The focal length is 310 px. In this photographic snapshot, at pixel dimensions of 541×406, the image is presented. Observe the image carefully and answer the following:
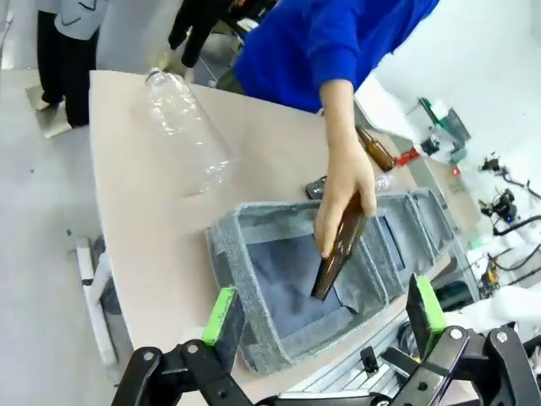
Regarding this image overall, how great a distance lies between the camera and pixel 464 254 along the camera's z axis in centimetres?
170.3

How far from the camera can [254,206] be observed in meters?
0.424

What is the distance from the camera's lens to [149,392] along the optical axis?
77mm

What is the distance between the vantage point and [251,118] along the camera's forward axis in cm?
67.9

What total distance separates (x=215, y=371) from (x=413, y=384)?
0.057 meters

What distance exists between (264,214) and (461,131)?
87.64 inches

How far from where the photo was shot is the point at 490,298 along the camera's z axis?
2.699ft

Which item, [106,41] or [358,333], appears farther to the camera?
[106,41]

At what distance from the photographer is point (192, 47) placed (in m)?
1.741

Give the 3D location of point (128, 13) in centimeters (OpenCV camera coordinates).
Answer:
(-101.2, -138.4, 172.2)

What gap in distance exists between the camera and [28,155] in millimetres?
1069

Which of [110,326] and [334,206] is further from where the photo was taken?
[110,326]

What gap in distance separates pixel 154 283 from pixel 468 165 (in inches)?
124.84

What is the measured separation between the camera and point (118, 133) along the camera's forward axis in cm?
43.1

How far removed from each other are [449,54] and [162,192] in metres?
3.225

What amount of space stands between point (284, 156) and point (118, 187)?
0.394 metres

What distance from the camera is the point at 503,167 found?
1506 millimetres

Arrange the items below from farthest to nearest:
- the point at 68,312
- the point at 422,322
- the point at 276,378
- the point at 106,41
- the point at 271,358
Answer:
the point at 106,41 → the point at 68,312 → the point at 276,378 → the point at 271,358 → the point at 422,322

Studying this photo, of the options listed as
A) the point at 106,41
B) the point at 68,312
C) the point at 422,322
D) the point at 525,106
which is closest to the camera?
the point at 422,322

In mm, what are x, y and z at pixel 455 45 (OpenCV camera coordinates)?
(1861, -1633, 2384)

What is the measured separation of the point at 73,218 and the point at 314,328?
1.126 meters

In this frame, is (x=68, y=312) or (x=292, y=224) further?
(x=68, y=312)

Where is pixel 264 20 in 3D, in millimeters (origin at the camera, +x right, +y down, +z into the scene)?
(-17, -503, 722)
